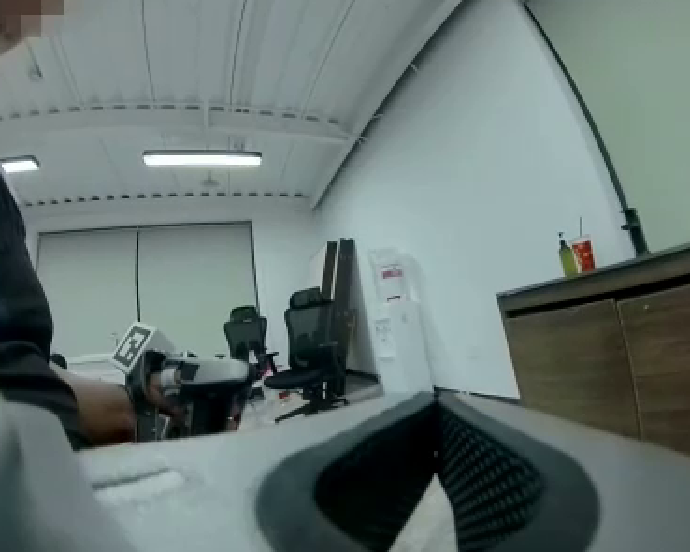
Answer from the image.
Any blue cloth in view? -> Nope
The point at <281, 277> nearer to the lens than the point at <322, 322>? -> Nope
